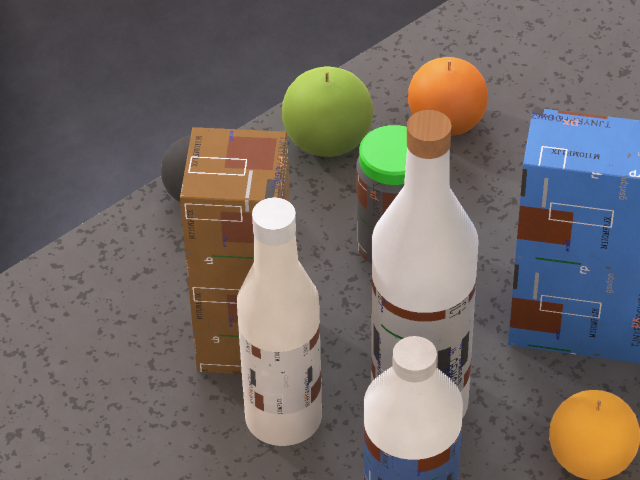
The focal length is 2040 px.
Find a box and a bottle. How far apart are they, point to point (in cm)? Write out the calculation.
Box: at (225, 229), depth ≈ 148.7 cm
Bottle: at (279, 333), depth ≈ 146.6 cm
Gap in the image plane ≈ 8.5 cm
Depth gap = 148.7 - 146.6 = 2.1 cm
Total distance = √(gap in the image plane² + depth gap²) = √(8.5² + 2.1²) = 8.8 cm
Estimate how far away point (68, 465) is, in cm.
155.8
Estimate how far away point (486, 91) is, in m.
1.764
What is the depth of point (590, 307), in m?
1.576
